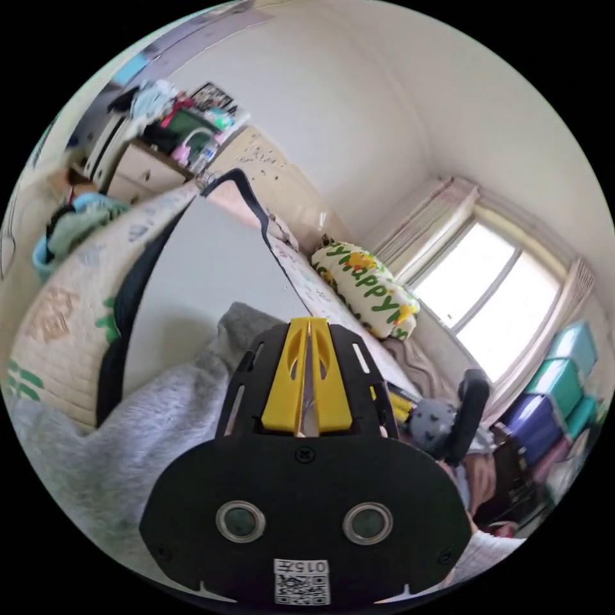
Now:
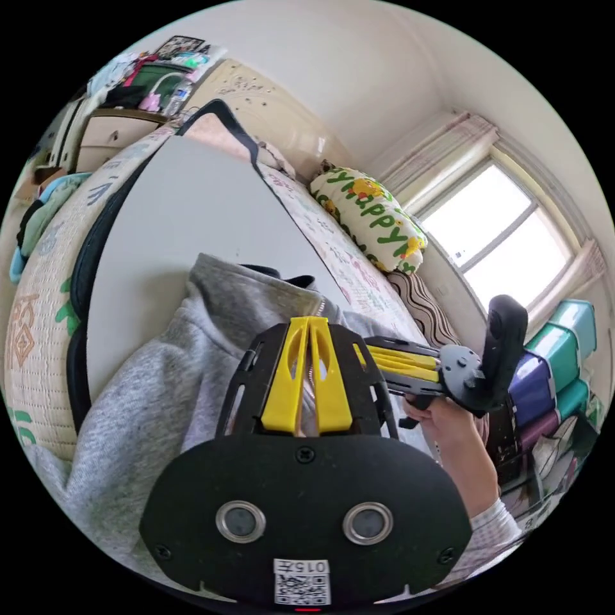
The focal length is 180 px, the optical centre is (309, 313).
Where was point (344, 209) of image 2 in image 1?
[341, 280]
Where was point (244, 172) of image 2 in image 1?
[255, 242]
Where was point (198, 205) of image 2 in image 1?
[220, 268]
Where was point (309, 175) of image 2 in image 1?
[311, 248]
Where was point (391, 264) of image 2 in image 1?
[385, 331]
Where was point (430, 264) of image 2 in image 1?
[423, 328]
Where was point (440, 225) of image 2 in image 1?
[430, 292]
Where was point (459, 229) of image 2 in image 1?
[449, 291]
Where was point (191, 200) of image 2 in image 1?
[214, 263]
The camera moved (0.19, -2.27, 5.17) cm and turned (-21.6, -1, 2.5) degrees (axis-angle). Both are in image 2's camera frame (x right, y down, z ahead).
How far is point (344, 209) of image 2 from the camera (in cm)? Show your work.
Same point in image 1: (341, 280)
Lens distortion: too large to triangulate
Depth by eye ≈ 120.6 cm
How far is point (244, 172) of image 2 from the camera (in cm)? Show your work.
Same point in image 1: (255, 242)
Lens distortion: too large to triangulate
Depth by eye ≈ 57.7 cm
